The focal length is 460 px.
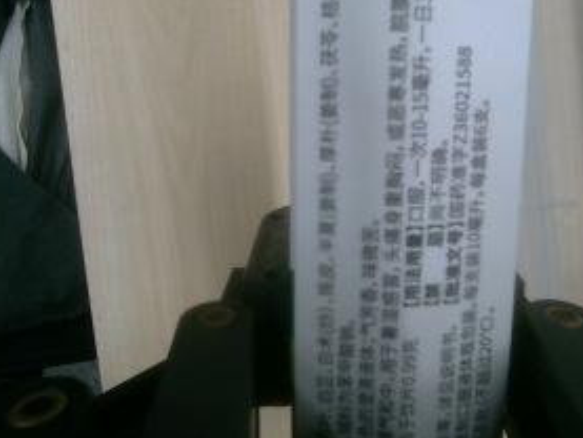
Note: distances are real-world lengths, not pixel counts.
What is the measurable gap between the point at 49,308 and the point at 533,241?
359 millimetres

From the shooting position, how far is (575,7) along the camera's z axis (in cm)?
25.6

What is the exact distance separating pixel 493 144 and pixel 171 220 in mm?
227

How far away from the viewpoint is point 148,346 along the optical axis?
0.272 meters

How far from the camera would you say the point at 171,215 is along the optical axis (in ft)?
0.872

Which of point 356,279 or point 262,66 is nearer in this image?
point 356,279

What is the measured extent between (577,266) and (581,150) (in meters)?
0.071

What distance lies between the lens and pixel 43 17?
324mm

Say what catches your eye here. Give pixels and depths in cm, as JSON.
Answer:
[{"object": "box", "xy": [411, 116], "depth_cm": 5.8}]

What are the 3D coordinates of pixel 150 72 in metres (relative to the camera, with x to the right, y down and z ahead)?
(-0.078, -0.082, 0.259)

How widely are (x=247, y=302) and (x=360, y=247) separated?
26 millimetres

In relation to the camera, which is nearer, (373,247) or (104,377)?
(373,247)

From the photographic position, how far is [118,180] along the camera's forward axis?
264mm

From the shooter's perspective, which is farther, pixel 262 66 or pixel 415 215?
pixel 262 66

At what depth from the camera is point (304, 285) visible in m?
0.065

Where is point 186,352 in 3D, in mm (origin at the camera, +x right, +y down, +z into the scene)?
(-15, 19, 66)

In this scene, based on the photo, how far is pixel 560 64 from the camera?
25.9 cm

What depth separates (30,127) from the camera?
0.330 m
